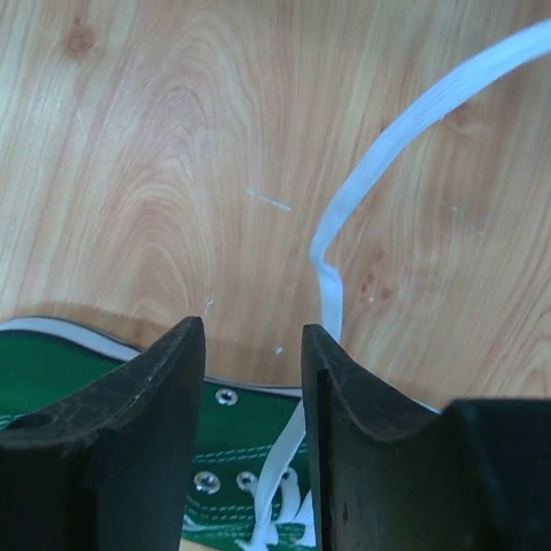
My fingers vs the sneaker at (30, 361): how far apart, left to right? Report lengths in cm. 8.2 centimetres to the left
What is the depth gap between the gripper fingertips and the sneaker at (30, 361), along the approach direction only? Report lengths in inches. 0.3 inches
